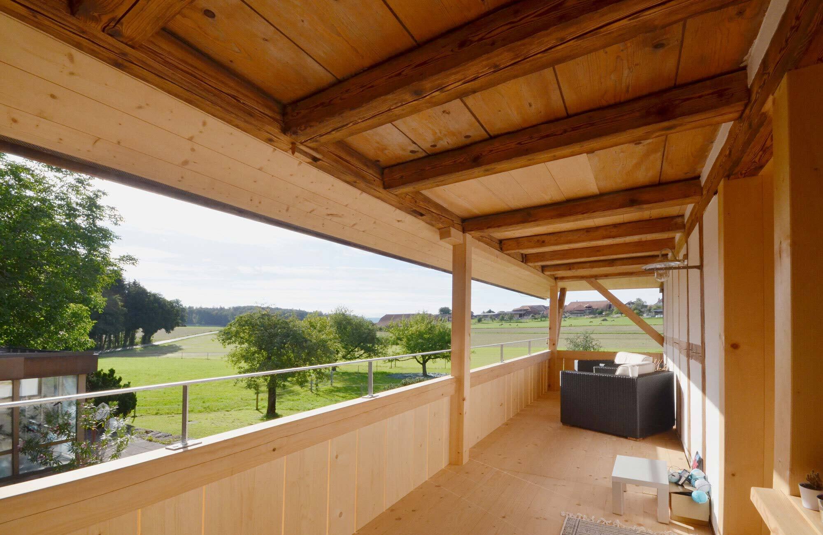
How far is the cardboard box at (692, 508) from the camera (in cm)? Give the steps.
Edges: (670, 507), (710, 507)
Physical size: about 25.4 cm
Size in pixels = 710 - 670 = 40 px
Focal length: about 440 px
Depth = focal length * physical size / size in pixels = 440 * 25.4 / 40 = 279.4 cm
